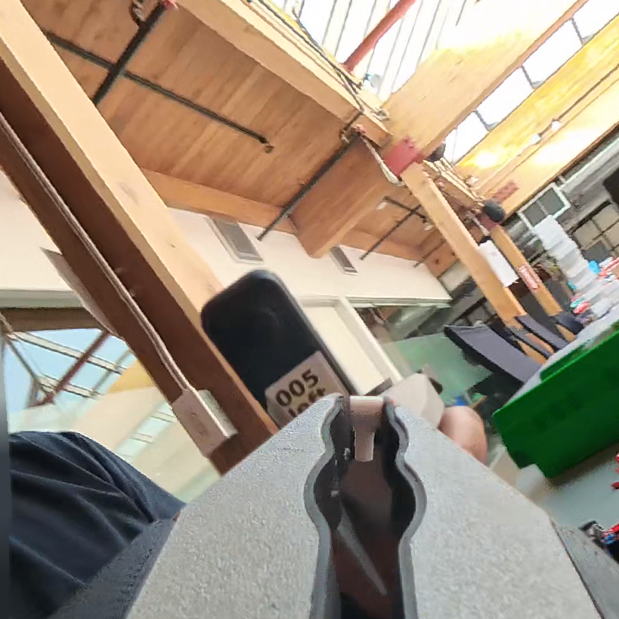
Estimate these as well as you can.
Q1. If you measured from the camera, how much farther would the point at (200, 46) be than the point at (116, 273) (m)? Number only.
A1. 3.699

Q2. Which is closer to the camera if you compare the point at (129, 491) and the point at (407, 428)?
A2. point at (407, 428)

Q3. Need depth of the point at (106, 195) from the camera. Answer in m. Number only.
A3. 0.345

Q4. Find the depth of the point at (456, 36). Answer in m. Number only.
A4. 5.486

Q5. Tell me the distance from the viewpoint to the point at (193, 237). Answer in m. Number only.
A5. 4.511

